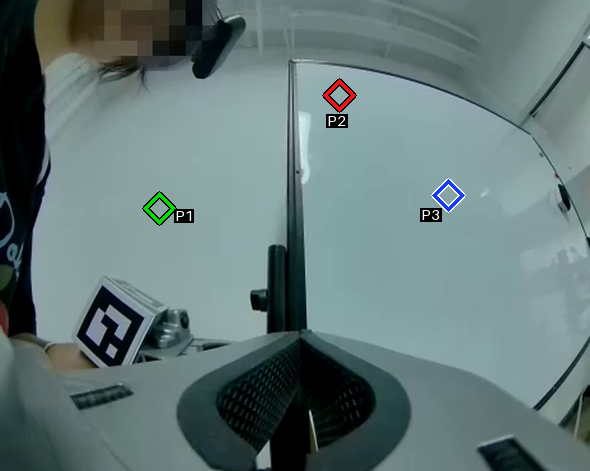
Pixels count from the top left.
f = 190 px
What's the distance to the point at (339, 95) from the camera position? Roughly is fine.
The depth is 336 millimeters.
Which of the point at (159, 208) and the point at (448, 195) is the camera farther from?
The point at (159, 208), I'd say.
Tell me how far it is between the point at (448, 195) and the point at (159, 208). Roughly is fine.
approx 896 millimeters
